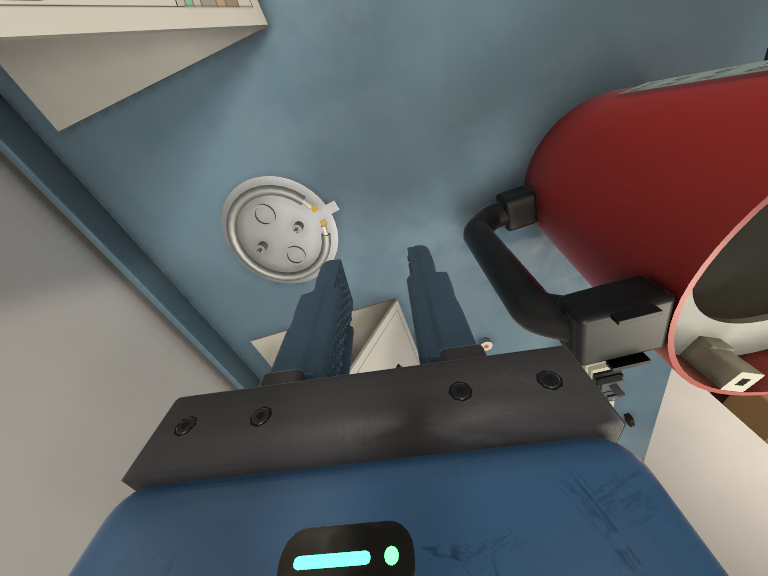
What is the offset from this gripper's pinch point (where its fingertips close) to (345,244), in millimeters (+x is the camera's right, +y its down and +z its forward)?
(-36, -38, 139)

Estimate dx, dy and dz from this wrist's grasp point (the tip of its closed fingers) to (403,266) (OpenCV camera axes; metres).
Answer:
(0.024, -0.017, 0.155)

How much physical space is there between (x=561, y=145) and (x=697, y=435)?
1089 millimetres

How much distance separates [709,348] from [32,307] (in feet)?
1.431

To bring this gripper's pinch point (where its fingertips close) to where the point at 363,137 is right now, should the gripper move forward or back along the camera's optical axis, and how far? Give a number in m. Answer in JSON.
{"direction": "forward", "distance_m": 0.086}

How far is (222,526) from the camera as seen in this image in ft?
0.150

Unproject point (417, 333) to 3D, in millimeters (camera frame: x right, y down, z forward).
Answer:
(11, 15, 92)

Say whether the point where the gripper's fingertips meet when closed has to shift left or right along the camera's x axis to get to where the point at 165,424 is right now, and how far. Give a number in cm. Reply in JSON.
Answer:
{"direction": "left", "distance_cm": 4.7}

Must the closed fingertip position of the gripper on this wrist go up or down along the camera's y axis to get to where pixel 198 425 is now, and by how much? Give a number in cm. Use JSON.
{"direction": "down", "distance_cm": 3.7}

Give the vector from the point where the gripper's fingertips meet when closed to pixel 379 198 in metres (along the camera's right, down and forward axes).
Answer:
(-0.001, -0.077, 0.114)

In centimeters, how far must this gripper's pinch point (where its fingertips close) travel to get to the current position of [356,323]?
20.1

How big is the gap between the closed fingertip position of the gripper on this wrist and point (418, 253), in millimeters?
28

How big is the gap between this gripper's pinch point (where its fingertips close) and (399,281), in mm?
166

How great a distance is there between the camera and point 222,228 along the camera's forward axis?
0.913 feet

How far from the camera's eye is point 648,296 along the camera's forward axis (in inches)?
4.70

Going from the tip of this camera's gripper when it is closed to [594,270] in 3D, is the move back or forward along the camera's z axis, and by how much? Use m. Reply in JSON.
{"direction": "forward", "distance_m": 0.019}

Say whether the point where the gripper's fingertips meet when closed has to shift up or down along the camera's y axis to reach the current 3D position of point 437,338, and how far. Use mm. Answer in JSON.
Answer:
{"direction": "down", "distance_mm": 22}

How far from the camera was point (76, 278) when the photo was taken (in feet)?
0.791

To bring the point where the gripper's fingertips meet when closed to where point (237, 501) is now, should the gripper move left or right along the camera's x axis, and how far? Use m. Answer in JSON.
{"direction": "left", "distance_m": 0.022}

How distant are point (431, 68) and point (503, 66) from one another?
54 mm
